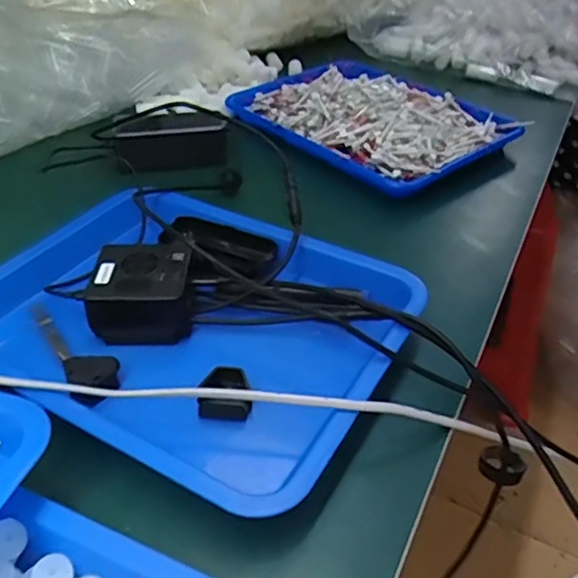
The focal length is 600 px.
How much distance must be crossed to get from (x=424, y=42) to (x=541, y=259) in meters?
0.464

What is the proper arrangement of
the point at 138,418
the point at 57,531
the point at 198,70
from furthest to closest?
the point at 198,70 → the point at 138,418 → the point at 57,531

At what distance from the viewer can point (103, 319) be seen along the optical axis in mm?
471

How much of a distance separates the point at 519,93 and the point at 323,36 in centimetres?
34.5

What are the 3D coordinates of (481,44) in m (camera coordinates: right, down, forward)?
(0.306, -0.389, 0.956)

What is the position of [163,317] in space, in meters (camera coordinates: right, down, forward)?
(-0.099, 0.023, 0.472)

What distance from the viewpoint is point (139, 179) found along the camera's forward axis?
725 millimetres

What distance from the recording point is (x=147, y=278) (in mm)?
467

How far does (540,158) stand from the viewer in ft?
2.437

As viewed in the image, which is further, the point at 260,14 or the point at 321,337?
the point at 260,14

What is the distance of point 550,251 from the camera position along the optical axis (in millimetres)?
1144

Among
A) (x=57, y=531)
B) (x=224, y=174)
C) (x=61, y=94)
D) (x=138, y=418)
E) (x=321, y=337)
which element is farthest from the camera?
(x=61, y=94)

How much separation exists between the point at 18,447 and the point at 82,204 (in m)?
0.398

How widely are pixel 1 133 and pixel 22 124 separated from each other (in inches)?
1.23

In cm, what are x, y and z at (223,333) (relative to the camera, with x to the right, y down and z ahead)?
(-5.4, 3.7, 49.5)

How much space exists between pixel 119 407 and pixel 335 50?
0.816 m

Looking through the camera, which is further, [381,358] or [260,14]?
[260,14]

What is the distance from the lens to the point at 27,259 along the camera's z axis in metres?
0.507

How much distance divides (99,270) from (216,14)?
0.628 metres

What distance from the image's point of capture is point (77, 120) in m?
0.792

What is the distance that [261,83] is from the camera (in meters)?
0.868

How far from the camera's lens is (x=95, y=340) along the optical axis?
0.485 m
